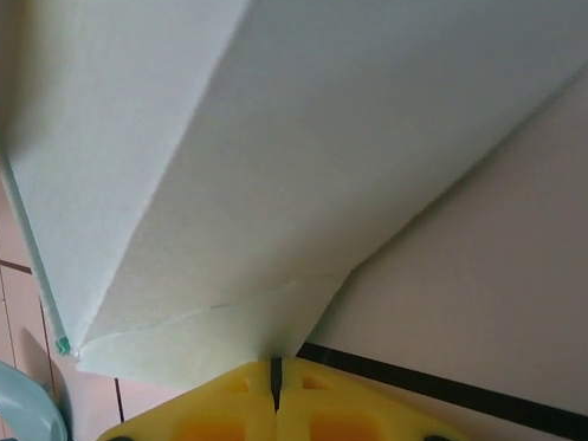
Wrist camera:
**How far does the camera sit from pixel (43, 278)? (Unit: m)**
0.089 metres

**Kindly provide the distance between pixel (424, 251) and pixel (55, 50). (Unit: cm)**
6.8 centimetres

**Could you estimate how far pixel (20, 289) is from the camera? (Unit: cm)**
28.9 centimetres

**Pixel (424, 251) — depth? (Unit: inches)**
3.0 inches

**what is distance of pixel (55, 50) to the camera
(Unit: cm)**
7.3 centimetres

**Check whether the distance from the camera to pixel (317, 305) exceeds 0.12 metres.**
no

